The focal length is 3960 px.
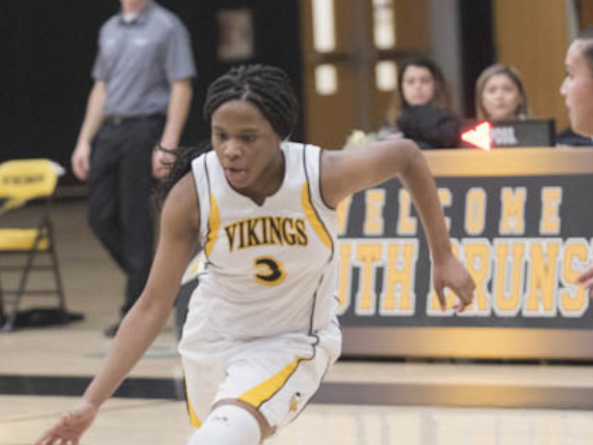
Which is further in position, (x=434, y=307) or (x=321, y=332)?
(x=434, y=307)

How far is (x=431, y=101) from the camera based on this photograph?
20.3 meters

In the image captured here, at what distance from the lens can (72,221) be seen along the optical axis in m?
41.3

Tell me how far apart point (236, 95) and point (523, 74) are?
31.2 metres

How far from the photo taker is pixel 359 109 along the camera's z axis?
147ft

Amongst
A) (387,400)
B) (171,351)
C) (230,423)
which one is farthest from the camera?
(171,351)

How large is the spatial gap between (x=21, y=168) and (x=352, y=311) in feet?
19.0

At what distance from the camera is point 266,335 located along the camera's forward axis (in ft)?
31.3

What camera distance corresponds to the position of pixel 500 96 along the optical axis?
1954cm

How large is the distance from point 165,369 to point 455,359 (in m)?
1.44

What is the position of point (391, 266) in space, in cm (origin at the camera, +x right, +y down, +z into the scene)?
(45, 21, 1879)

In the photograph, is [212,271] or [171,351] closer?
[212,271]

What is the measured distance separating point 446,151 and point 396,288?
741mm

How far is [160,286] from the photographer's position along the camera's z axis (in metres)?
9.09

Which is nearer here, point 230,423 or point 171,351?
point 230,423

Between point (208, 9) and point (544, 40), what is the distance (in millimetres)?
3885

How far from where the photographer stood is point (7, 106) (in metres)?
42.2

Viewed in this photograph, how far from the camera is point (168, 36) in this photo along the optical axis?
20994mm

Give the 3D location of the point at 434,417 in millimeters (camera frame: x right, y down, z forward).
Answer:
(554, 784, 15947)

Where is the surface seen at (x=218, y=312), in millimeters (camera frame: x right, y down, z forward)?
(-190, 219, 9596)

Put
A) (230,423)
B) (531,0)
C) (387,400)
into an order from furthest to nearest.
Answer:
(531,0) → (387,400) → (230,423)

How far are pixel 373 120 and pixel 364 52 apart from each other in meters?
0.77

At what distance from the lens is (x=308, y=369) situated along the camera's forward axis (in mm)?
9428
